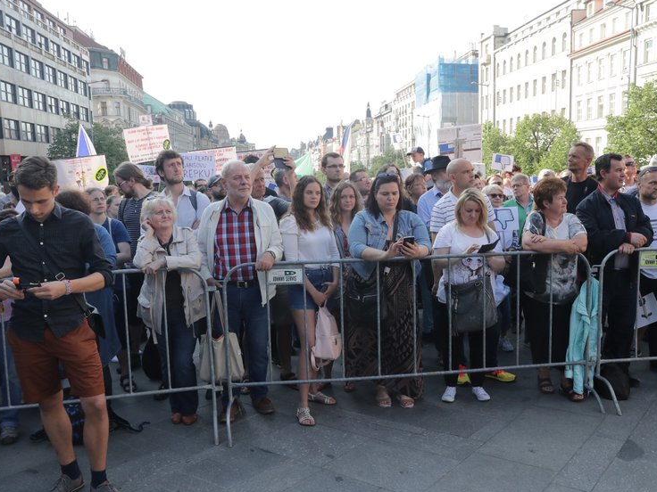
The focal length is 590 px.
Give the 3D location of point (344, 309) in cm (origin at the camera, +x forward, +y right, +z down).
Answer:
(522, 14, 56)

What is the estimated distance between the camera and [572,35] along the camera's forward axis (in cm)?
6158

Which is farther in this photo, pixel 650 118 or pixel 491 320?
pixel 650 118

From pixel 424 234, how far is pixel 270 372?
1.78 metres

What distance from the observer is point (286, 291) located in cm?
542

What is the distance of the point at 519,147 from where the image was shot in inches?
2090

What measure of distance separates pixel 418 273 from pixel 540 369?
1.52 meters

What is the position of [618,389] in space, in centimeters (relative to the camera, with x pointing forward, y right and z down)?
(506, 254, 126)

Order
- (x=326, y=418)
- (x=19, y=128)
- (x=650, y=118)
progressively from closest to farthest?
(x=326, y=418), (x=650, y=118), (x=19, y=128)

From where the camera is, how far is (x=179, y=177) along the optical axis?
627 cm

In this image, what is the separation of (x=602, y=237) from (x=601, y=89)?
5788cm

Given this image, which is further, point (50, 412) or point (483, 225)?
point (483, 225)

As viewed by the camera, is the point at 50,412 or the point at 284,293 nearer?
the point at 50,412

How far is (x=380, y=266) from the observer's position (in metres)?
5.15

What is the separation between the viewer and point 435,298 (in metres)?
5.95

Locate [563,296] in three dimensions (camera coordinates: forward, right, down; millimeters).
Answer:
(5192, 2099, 450)

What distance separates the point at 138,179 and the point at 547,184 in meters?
4.22

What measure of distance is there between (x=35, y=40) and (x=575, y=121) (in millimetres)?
54323

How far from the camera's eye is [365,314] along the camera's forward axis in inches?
201

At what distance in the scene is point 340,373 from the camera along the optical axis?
6228mm

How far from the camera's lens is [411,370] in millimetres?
5177

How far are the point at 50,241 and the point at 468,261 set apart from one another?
3269 mm

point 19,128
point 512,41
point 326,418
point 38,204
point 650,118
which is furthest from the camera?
point 512,41
